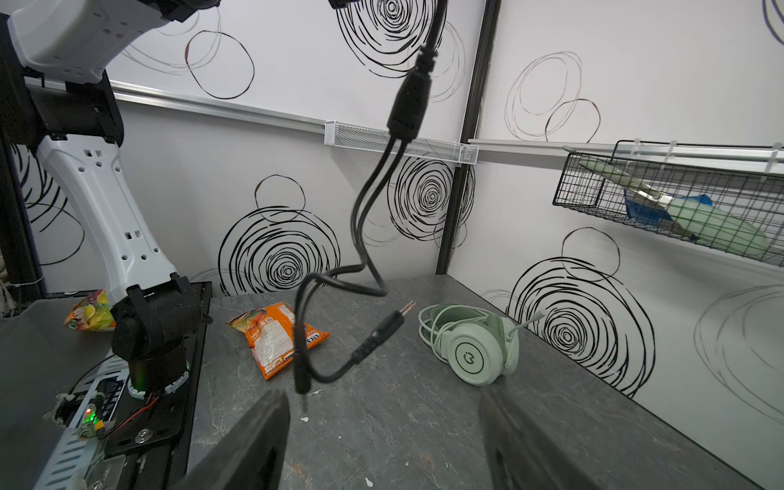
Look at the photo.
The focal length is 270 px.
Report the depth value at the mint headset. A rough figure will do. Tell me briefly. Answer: That's 47 centimetres.
